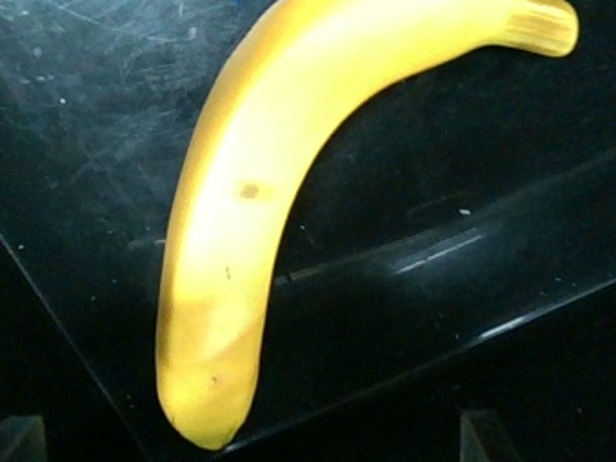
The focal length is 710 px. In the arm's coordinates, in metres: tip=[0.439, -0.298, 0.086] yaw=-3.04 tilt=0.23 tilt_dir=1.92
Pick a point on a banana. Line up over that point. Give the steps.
Banana: pixel (382, 17)
Where the gripper would land: (257, 309)
Gap right in the picture ≈ 0.037 m
Gap up in the picture ≈ 0.088 m
Picture right, in the arm's axes = (cos(yaw), sin(yaw)) = (cos(-3.04), sin(-3.04)) = (-0.995, -0.101)
Picture up, in the arm's axes = (-sin(yaw), cos(yaw)) = (0.101, -0.995)
Move = gap right * picture right + gap up * picture up = 0.037 * (-0.995, -0.101) + 0.088 * (0.101, -0.995) = (-0.028, -0.091) m
Goal = tip + move = (0.439, -0.298) + (-0.028, -0.091) = (0.411, -0.389) m
Length of the move = sqrt((-0.028)^2 + (-0.091)^2) = 0.095 m
Lined up to begin with (within 0.02 m)? 0.095 >= 0.02, so no
